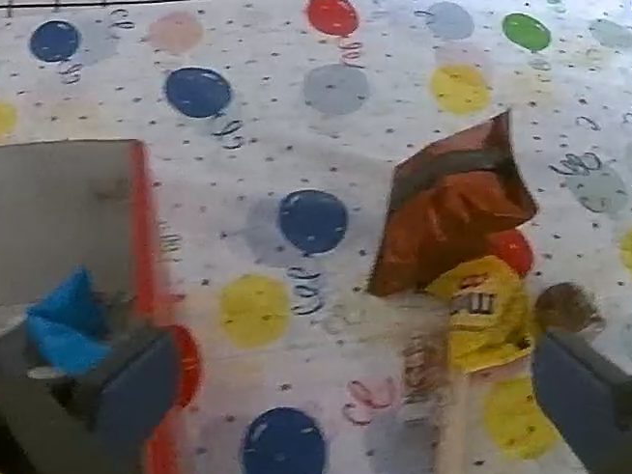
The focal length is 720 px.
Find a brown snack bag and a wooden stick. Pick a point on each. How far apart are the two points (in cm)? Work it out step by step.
Brown snack bag: pixel (455, 203), depth ≈ 33.6 cm
Wooden stick: pixel (455, 432), depth ≈ 30.6 cm
Difference across the image ≈ 10.2 cm
Depth difference = 33.6 − 30.6 = 3.0 cm
Straight-line distance = √(difference across the image² + depth difference²) = √(10.2² + 3.0²) = 10.6 cm
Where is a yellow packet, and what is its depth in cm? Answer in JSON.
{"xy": [482, 309], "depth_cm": 32.6}
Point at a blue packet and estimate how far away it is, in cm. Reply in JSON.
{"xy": [68, 319], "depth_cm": 24.4}
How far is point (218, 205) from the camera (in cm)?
39.1
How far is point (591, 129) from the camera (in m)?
0.473
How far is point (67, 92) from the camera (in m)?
0.445
